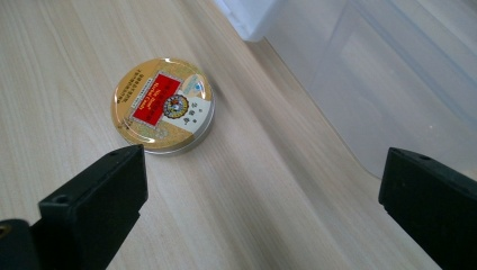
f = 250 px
The round candy tin has a width of 7.0 cm.
From the viewpoint of this photo, the round candy tin is 16.9 cm away.
